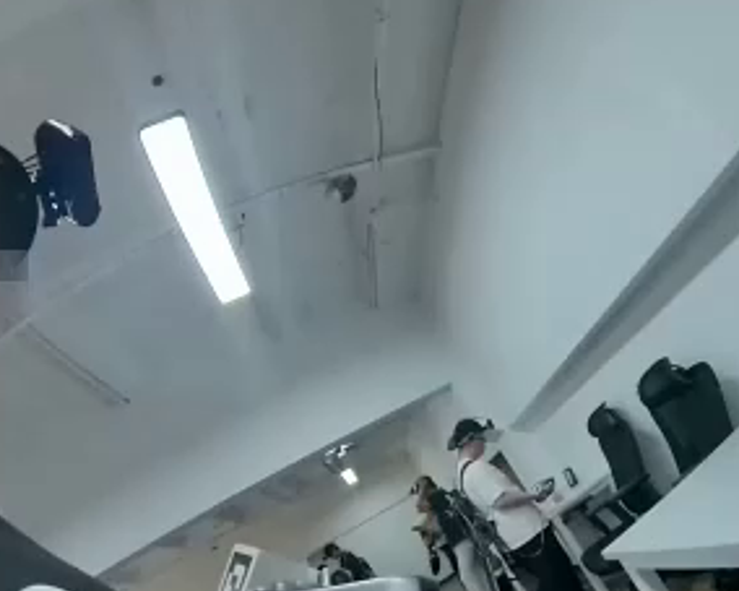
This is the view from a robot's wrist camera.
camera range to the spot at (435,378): 3.51 m
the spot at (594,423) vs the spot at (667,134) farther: the spot at (594,423)
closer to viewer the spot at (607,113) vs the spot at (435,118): the spot at (607,113)
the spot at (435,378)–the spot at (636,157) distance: 2.63 m
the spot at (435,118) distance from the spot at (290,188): 0.98 m
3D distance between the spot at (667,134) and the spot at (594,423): 1.63 m
